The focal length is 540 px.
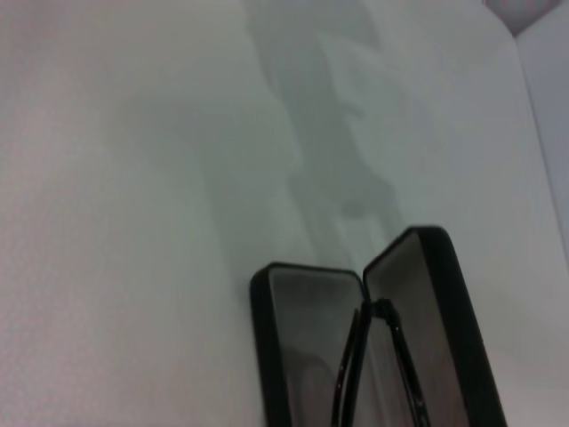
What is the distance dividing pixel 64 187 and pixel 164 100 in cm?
7.0

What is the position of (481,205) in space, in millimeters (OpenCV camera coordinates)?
(150, -7, 424)

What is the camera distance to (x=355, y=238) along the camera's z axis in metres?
0.315

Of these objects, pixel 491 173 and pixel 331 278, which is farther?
pixel 491 173

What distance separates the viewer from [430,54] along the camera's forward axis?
47.3cm

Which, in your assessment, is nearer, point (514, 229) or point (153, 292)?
point (153, 292)

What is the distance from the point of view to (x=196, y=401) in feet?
0.728

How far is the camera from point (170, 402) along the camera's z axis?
21.5cm

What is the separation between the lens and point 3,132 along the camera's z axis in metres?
0.211

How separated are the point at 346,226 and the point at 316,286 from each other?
0.179 ft

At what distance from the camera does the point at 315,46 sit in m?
0.362

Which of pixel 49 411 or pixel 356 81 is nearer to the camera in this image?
pixel 49 411

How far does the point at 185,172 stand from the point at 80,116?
0.051 metres

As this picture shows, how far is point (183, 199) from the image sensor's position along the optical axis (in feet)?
0.824

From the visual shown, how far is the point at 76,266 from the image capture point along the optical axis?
210mm

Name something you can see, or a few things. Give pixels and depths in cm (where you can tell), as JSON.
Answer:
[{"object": "glasses", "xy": [383, 311]}, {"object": "open case", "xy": [298, 338], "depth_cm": 25.3}]

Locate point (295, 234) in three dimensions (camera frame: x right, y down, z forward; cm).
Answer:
(0.3, 1.0, 28.7)

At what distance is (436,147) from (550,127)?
0.577ft
